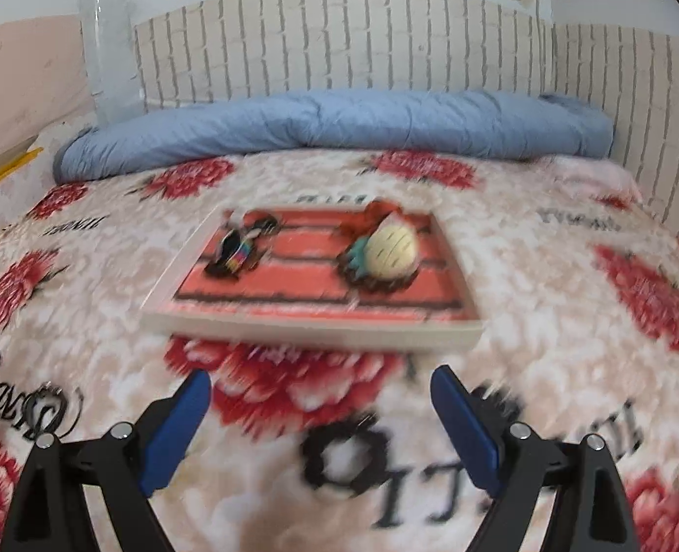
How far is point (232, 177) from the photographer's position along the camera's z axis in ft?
2.083

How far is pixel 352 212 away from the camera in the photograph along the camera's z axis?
439mm

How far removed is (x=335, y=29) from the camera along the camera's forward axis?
876mm

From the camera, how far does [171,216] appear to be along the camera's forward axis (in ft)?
1.599

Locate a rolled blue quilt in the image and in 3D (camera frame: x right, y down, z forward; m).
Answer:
[333,125], at (-0.011, -0.399, 0.735)

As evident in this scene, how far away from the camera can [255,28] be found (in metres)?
0.851

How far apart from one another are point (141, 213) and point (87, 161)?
58.8cm

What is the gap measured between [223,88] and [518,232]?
3.860 feet

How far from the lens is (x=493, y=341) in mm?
272

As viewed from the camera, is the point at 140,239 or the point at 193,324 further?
the point at 140,239

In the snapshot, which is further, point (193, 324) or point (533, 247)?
point (533, 247)

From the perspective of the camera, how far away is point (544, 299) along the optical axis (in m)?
0.313

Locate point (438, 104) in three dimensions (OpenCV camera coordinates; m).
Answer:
(0.296, -0.502, 0.757)

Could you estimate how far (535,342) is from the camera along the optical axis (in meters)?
0.263

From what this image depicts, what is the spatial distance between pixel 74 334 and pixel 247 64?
1.146 metres

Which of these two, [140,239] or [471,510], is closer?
[471,510]

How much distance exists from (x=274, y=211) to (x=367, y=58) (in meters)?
0.936

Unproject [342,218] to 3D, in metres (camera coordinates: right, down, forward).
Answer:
(0.005, -0.085, 0.446)
